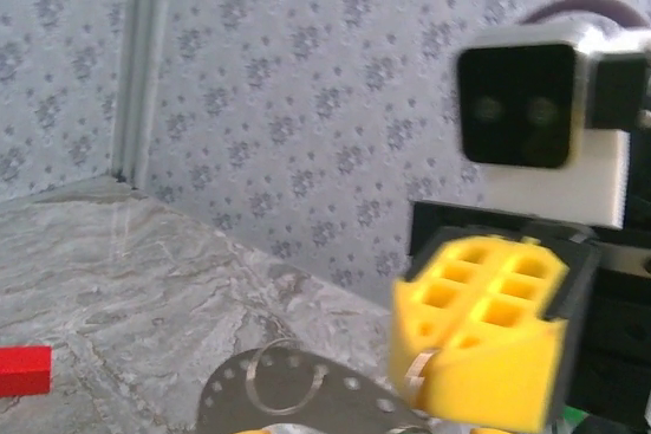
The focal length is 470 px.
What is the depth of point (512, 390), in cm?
12.0
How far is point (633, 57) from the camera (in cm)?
13.7
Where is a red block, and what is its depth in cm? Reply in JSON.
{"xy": [11, 370], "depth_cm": 36.5}
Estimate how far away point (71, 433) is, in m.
0.369
